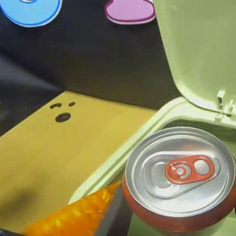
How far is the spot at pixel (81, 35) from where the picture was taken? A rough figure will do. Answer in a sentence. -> The distance between the camera and the spot at pixel (81, 35) comes out to 58 cm.
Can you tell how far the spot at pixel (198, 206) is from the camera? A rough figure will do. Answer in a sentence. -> The range from the camera to the spot at pixel (198, 206) is 11 cm.
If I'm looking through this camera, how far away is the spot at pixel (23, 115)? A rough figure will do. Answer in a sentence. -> The spot at pixel (23, 115) sits 103 cm from the camera.
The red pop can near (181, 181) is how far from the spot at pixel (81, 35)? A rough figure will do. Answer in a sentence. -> Taking depth into account, the spot at pixel (81, 35) and the red pop can near (181, 181) are 53 cm apart.
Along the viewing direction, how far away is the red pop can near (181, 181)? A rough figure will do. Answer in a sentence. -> The red pop can near (181, 181) is at a depth of 12 cm.
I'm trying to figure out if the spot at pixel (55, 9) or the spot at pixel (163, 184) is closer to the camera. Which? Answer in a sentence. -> Between the spot at pixel (55, 9) and the spot at pixel (163, 184), the one that comes first in depth is the spot at pixel (163, 184).
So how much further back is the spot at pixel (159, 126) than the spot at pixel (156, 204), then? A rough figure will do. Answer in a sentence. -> Compared with the spot at pixel (156, 204), the spot at pixel (159, 126) is farther from the lens by 13 cm.
